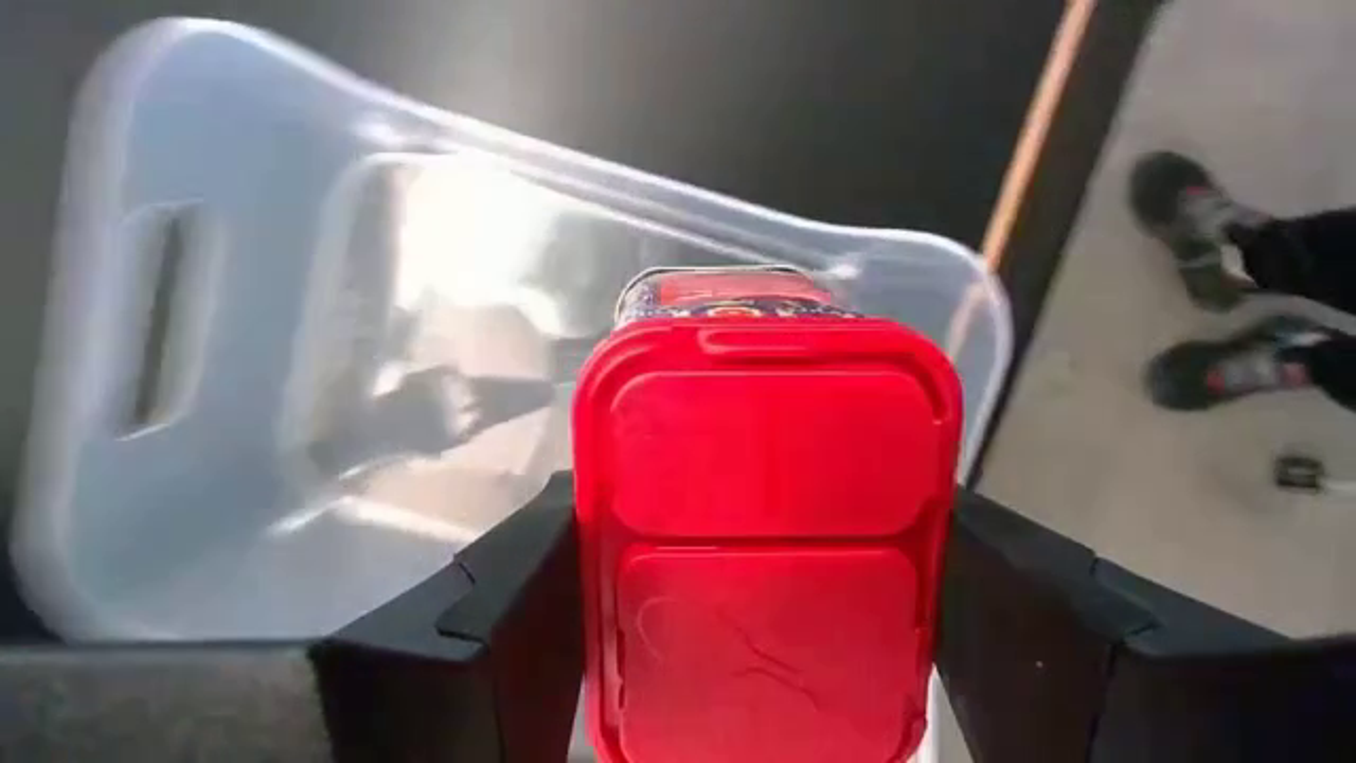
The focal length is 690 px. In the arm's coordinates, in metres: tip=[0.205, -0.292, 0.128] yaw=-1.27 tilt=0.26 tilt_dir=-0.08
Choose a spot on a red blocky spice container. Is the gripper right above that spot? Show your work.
Red blocky spice container: pixel (763, 530)
Where the gripper would land: (747, 513)
Gap right in the image ≈ -0.002 m
Gap up in the image ≈ 0.004 m
Image right, in the arm's axes = (cos(yaw), sin(yaw)) = (cos(-1.27), sin(-1.27)) = (0.296, -0.955)
Image up, in the arm's axes = (-sin(yaw), cos(yaw)) = (0.955, 0.296)
Move = gap right × image right + gap up × image up = -0.002 × (0.296, -0.955) + 0.004 × (0.955, 0.296) = (0.003, 0.003) m
Goal = tip + move = (0.205, -0.292) + (0.003, 0.003) = (0.208, -0.289) m
Length of the move = √(0.003² + 0.003²) = 0.004 m
Lined up (within 0.02 m)? 0.004 < 0.02, so yes
